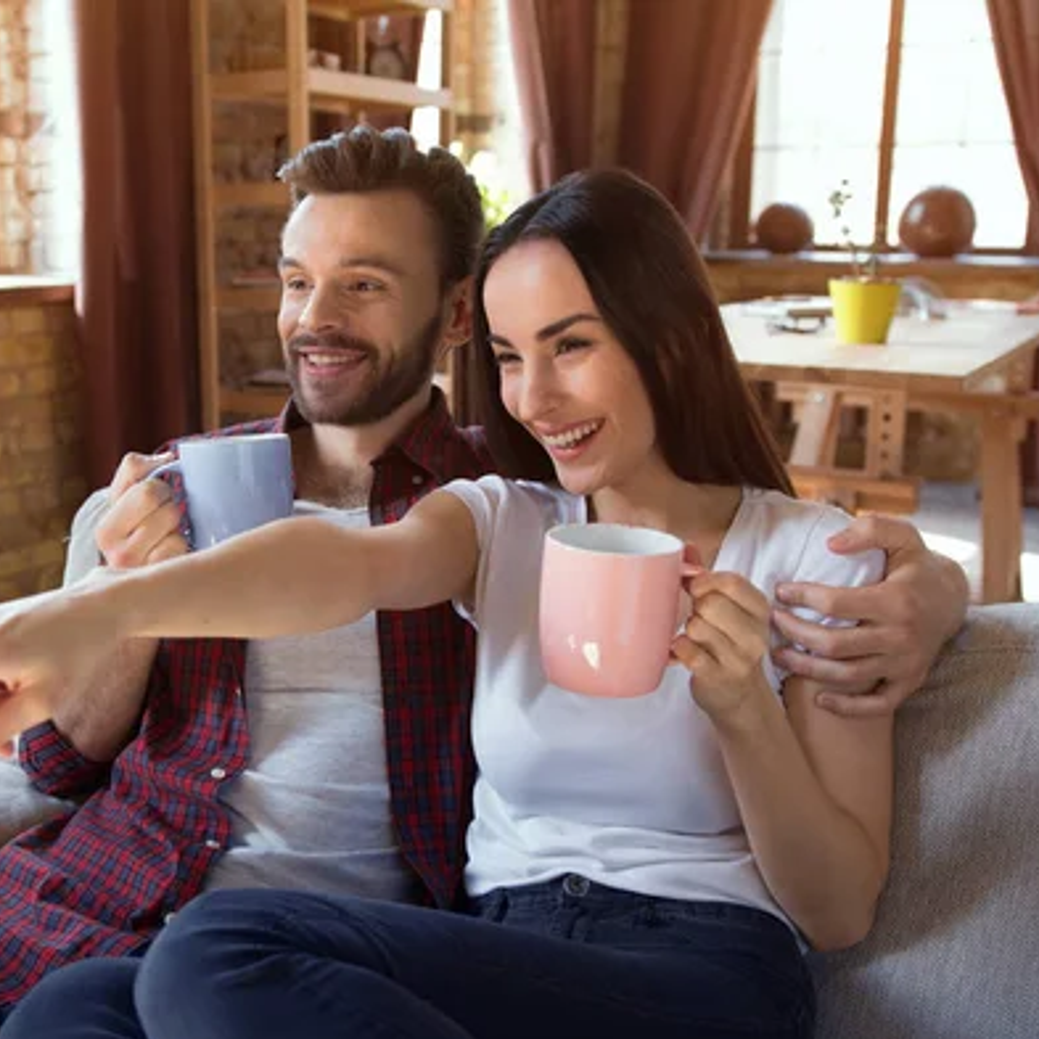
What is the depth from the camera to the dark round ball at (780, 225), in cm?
583.6
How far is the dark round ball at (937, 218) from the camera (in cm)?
536.7
